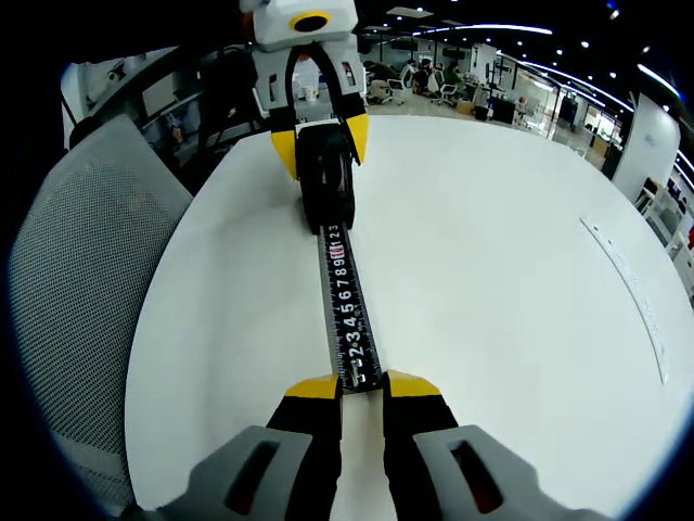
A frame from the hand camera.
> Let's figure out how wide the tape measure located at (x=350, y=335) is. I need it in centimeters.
2.5cm
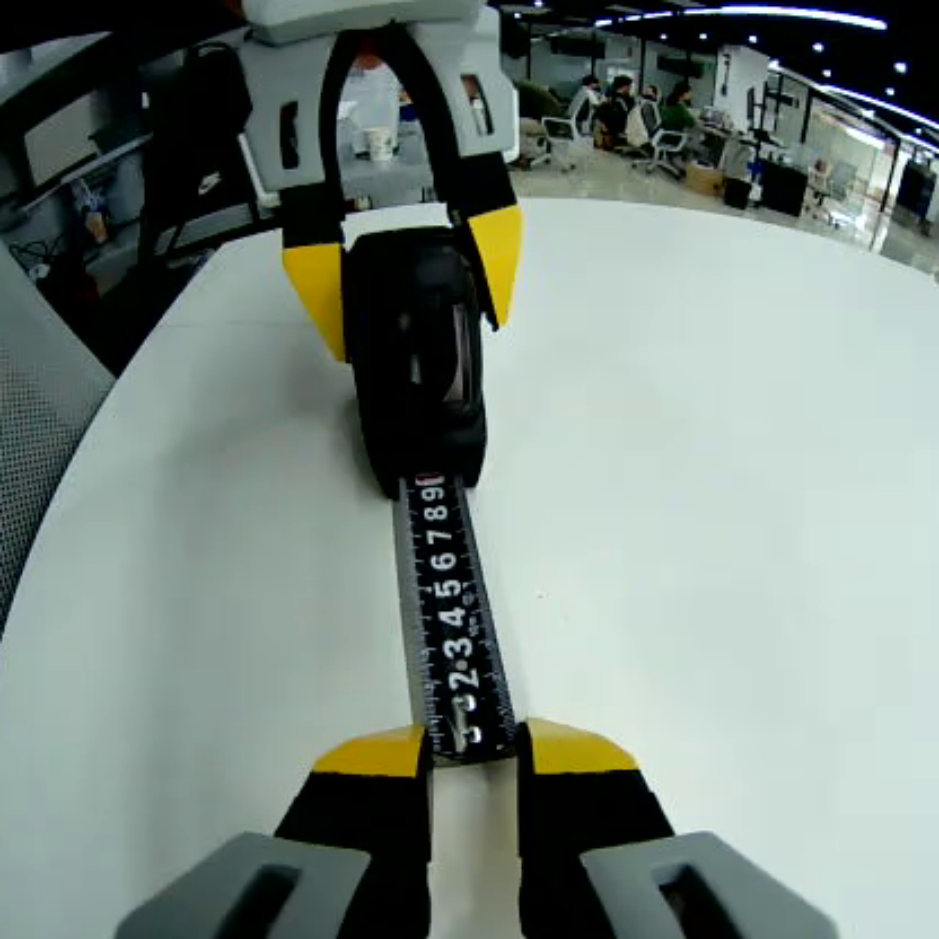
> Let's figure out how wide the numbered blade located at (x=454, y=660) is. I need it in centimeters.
2.5cm
